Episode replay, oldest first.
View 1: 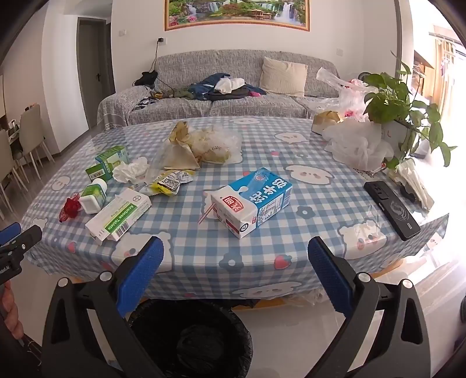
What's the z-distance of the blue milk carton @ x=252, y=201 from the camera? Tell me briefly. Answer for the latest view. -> 9 inches from the camera.
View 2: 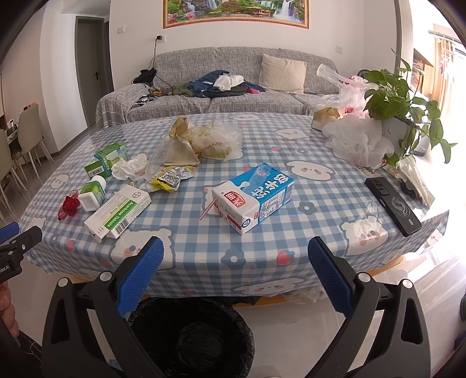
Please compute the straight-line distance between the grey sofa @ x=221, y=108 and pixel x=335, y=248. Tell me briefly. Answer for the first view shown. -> They're about 43 inches apart.
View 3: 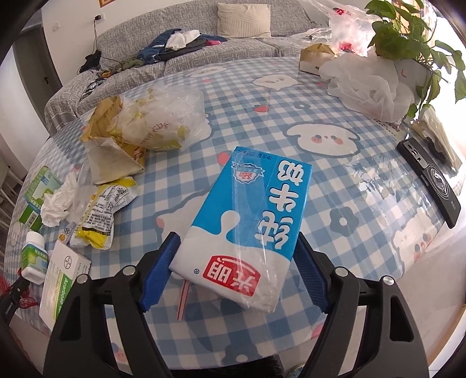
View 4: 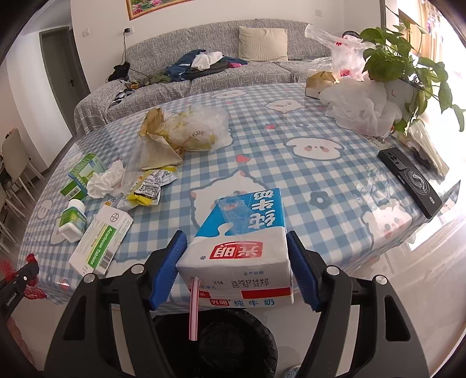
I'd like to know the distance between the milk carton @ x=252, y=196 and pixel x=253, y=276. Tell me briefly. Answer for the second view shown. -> Roughly 5 inches in a straight line.
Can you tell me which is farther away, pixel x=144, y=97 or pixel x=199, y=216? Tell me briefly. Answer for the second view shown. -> Pixel x=144, y=97 lies farther out.
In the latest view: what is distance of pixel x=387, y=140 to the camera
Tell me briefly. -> Approximately 12 inches.
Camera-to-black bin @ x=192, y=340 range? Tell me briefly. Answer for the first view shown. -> Approximately 16 inches.
